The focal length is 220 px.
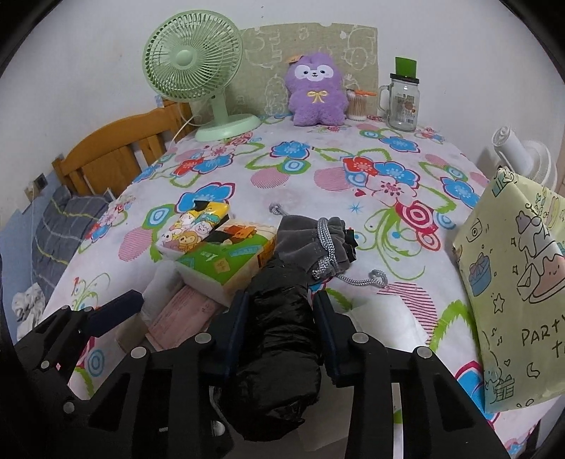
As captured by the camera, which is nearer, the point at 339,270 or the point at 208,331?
the point at 208,331

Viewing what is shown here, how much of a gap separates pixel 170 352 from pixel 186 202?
0.24 metres

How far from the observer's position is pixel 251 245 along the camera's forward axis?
0.16 meters

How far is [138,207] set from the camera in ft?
0.94

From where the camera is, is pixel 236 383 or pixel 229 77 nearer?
pixel 236 383

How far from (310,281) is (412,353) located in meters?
0.10

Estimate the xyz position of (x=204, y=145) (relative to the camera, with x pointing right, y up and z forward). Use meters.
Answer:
(-0.170, 0.215, 0.432)

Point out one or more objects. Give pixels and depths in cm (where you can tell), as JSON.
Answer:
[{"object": "grey drawstring pouch", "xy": [311, 244], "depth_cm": 15.0}, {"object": "yellow party gift bag", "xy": [509, 290]}]

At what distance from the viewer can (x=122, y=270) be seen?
0.654 feet

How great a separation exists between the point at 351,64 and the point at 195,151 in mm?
474

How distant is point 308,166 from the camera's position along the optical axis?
0.30 meters

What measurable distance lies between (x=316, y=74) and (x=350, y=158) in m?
0.27

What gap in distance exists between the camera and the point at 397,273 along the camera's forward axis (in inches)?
6.41

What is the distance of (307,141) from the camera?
0.38 metres

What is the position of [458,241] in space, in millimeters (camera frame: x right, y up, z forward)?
(160, 1, 148)

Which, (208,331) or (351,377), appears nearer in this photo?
(351,377)

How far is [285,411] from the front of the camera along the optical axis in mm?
67

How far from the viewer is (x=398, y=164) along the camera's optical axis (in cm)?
29.2
